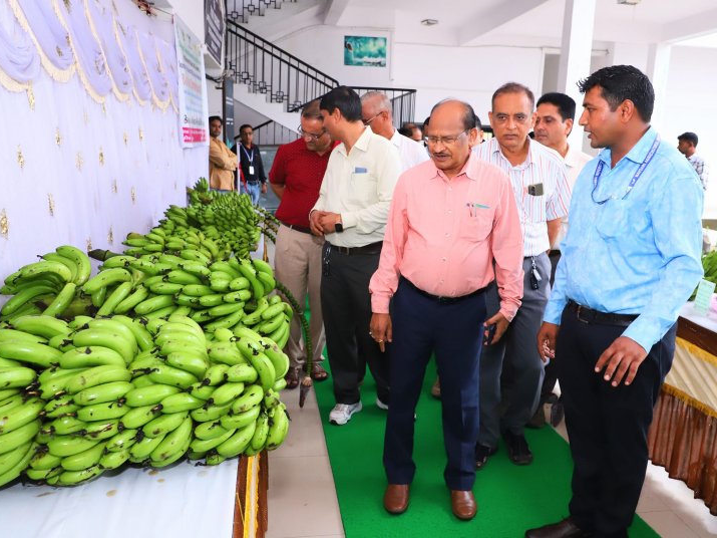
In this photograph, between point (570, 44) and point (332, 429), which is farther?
point (570, 44)

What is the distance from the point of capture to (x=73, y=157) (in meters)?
2.27

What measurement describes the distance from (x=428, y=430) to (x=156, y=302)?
75.1 inches

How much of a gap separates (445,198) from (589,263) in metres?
0.57

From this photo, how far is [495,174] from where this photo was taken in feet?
6.94

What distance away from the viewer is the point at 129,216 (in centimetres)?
303

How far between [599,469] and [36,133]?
236 centimetres

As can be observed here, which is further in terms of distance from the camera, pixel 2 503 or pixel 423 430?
pixel 423 430

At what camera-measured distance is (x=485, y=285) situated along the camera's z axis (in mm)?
2197

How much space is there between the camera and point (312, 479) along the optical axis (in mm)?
2608

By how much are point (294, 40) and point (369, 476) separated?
12801 millimetres

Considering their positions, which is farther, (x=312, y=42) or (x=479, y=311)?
(x=312, y=42)

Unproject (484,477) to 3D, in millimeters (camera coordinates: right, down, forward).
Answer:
(603, 994, 2644)

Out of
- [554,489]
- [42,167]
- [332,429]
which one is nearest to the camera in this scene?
[42,167]

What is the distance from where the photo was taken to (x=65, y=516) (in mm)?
1149

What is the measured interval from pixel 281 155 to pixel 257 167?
5.41 meters

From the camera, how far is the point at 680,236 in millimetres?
1614

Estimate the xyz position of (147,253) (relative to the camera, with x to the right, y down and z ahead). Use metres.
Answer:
(-1.02, -0.08, 2.67)

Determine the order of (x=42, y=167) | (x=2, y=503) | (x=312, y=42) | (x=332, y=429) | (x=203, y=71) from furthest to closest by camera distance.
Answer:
(x=312, y=42), (x=203, y=71), (x=332, y=429), (x=42, y=167), (x=2, y=503)

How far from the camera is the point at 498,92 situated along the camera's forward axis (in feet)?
8.29

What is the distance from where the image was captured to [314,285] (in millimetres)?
3407

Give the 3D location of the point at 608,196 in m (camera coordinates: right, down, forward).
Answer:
(0.80, -0.23, 1.78)

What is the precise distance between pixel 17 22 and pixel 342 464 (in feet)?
7.38
